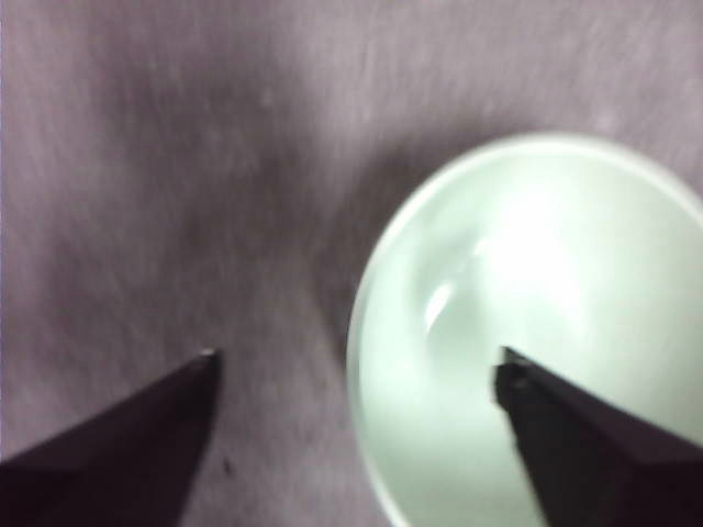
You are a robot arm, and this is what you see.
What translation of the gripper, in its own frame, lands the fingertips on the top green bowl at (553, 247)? 2.9 in right; 0.5 in up; 2.5 in forward
